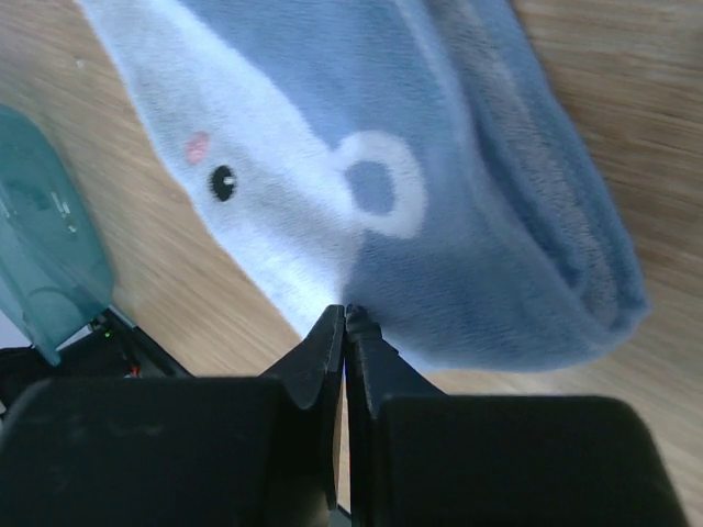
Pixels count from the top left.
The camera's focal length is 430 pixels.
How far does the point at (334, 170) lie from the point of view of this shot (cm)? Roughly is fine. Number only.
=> 14
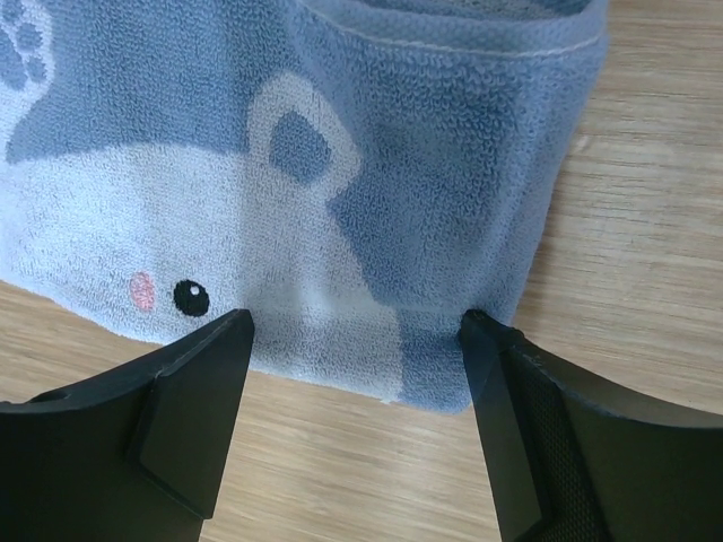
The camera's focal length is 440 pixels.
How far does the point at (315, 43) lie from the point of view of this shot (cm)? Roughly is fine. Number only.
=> 11
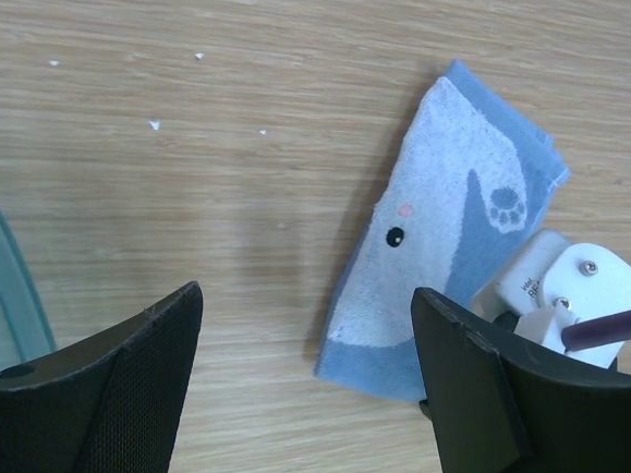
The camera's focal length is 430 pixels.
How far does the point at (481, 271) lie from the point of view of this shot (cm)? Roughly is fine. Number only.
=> 31
